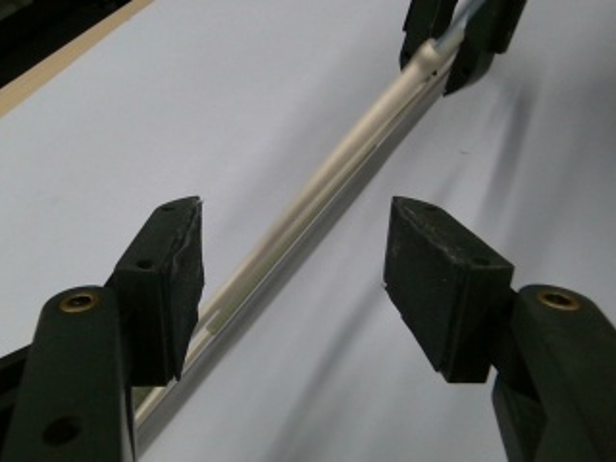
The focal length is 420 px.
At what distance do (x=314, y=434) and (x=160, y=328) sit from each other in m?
0.12

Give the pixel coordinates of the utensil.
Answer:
(324, 181)

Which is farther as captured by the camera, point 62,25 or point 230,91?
point 62,25

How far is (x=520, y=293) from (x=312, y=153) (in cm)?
21.4

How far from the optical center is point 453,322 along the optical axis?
0.08 m

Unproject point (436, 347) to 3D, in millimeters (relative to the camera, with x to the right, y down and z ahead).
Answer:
(26, 24, 89)

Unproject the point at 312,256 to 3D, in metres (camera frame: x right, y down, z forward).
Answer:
(0.002, 0.014, 0.228)

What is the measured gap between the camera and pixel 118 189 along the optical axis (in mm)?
275

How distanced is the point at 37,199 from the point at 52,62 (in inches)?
10.49

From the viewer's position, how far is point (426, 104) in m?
0.30

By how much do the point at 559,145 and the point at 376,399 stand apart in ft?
0.64

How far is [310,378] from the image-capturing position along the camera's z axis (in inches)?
7.36

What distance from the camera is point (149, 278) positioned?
0.242 feet

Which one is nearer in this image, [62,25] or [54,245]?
[54,245]

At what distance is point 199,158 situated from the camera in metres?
0.29

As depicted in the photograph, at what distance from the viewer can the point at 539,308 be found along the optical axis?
74 mm

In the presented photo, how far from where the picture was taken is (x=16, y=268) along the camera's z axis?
9.43 inches

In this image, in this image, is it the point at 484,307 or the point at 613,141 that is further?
the point at 613,141
